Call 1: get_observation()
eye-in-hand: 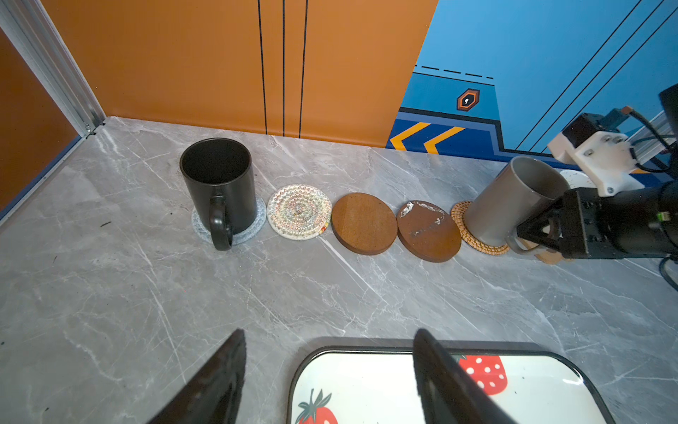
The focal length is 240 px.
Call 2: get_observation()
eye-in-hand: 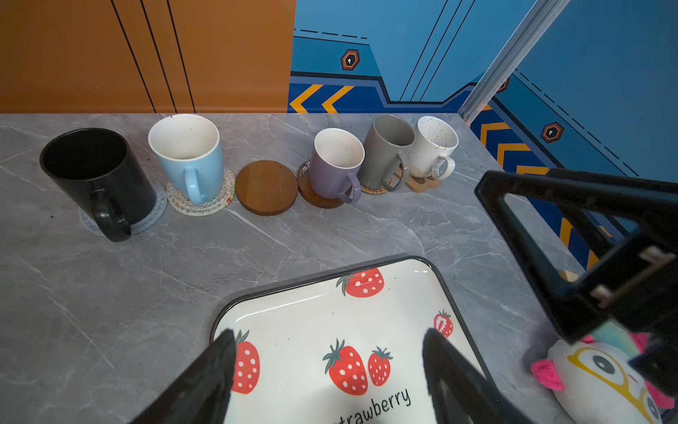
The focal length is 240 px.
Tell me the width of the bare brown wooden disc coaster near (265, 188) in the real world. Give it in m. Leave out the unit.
0.107

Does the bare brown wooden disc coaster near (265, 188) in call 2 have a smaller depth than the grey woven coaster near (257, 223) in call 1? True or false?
false

